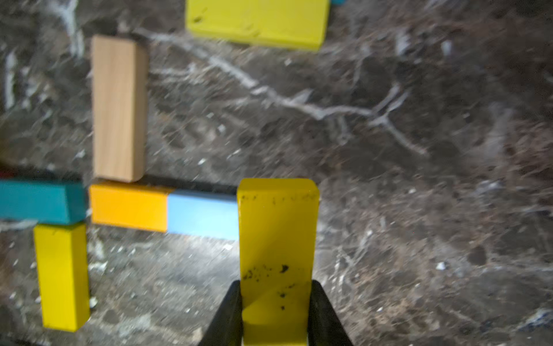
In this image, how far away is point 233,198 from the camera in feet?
0.492

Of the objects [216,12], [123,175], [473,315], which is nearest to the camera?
[216,12]

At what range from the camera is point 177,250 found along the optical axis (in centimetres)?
16.9

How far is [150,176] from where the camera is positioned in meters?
0.159

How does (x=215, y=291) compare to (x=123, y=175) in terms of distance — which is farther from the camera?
(x=215, y=291)

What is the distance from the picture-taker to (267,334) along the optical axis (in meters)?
0.082

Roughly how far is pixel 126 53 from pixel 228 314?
16.1cm

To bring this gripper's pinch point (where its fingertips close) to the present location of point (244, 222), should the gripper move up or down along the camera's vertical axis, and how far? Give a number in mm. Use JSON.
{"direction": "up", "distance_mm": 36}

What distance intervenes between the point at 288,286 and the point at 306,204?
0.033 metres

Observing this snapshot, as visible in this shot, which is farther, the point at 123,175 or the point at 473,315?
the point at 473,315

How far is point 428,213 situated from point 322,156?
9.7 centimetres

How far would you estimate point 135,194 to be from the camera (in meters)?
0.146

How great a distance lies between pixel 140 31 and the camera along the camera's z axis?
0.461ft

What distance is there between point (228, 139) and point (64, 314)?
7.95 inches

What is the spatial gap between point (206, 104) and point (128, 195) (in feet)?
0.286

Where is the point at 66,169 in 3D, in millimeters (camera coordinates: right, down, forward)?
(-172, -6, 161)

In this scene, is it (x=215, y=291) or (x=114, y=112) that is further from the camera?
(x=215, y=291)

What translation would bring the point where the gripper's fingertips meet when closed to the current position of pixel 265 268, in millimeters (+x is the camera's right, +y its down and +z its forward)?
(-4, -18, -21)

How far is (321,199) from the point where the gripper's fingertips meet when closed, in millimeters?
80

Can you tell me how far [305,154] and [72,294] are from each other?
22.3 cm

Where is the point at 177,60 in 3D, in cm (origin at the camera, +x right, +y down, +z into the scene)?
(-7.1, -8.1, 14.3)

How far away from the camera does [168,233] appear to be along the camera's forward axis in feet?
0.547

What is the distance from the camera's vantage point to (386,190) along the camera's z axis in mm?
154

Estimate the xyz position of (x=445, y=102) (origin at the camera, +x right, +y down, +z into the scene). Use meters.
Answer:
(0.125, -0.051, 0.141)

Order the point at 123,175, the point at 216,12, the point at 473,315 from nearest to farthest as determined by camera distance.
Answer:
1. the point at 216,12
2. the point at 123,175
3. the point at 473,315

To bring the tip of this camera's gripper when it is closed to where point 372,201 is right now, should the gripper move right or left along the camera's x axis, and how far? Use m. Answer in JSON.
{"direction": "right", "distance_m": 0.079}

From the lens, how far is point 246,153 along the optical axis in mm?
153
